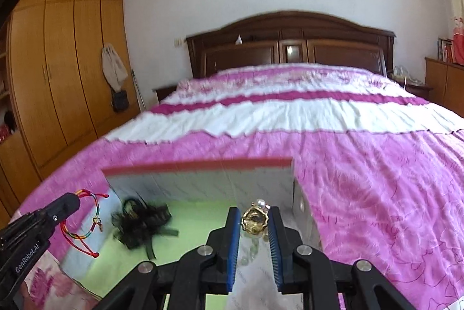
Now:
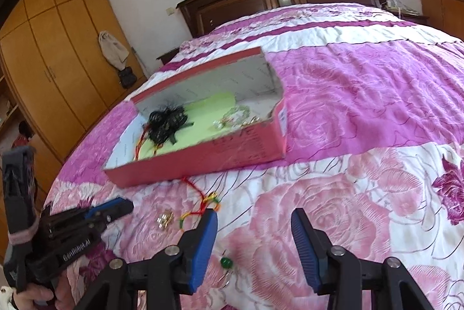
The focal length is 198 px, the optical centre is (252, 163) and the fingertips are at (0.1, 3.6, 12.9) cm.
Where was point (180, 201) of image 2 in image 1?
out of view
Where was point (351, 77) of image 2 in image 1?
[390, 208]
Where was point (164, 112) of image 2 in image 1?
[142, 208]
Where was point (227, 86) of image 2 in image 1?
[231, 193]
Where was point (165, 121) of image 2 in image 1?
[141, 222]
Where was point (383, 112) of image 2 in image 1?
[423, 271]
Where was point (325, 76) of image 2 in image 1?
[357, 198]
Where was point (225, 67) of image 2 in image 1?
[235, 172]
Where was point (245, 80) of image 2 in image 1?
[257, 192]
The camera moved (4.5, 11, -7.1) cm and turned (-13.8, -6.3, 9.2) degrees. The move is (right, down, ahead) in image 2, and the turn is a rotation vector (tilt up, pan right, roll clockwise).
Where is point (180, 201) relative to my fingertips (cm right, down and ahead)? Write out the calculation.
In image 1: out of view, so can't triangulate
Depth by eye ≈ 21.3 cm
Right of the camera ≈ -8.3 cm
Down from the camera ≈ 4.4 cm
Offset = (right, down, depth) − fingertips = (-8.3, 4.4, 21.3) − (0.1, 3.6, 12.9) = (-8.4, 0.8, 8.4) cm
Between the fingers? no
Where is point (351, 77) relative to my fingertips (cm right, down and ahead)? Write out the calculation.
In image 1: (390, 208)
Lens distortion: too large to triangulate
Depth by eye ≈ 25.5 cm
Right of the camera ≈ 15.1 cm
Down from the camera ≈ -13.1 cm
Offset = (right, down, depth) − fingertips = (15.1, -13.1, 25.5) − (0.1, 3.6, 12.9) = (15.0, -16.7, 12.6) cm
Between the fingers? no
